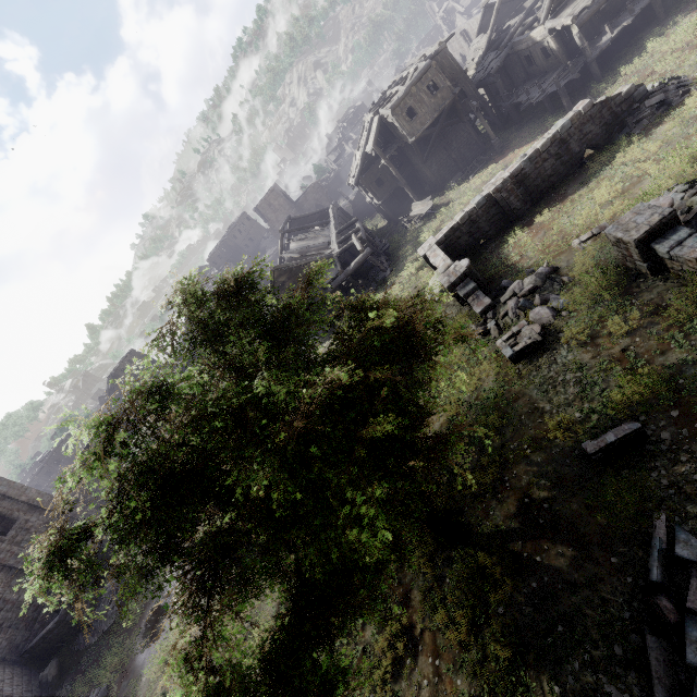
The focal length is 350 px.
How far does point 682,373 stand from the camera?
894cm

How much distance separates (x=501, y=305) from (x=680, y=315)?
20.3ft

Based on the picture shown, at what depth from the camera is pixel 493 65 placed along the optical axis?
29.5 m

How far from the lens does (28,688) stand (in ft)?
64.7

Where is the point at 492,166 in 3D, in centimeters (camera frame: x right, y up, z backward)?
(1161, 1468, -2805)

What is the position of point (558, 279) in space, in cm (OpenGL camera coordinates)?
(860, 284, -1430)

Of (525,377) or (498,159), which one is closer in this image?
(525,377)

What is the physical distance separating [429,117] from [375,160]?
24.1 feet

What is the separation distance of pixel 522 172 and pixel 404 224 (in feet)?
53.8

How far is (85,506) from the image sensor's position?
3117 centimetres

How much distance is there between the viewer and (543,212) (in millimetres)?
18281

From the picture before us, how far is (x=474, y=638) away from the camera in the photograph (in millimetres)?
8219

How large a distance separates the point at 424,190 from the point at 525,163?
20.8 meters

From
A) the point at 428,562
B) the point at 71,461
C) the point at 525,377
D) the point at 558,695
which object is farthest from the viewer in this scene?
the point at 71,461

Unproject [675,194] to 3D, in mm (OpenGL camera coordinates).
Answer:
(11408, 5372, -12148)

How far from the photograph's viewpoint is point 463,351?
50.2 feet

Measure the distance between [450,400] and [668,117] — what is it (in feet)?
55.3

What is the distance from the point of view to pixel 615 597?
6953mm

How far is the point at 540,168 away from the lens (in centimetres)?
1894

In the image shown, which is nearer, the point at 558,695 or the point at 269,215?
the point at 558,695

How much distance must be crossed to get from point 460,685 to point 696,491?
261 inches

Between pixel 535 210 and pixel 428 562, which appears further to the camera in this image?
pixel 535 210

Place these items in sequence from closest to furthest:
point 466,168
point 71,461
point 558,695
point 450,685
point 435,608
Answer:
point 558,695 → point 450,685 → point 435,608 → point 466,168 → point 71,461
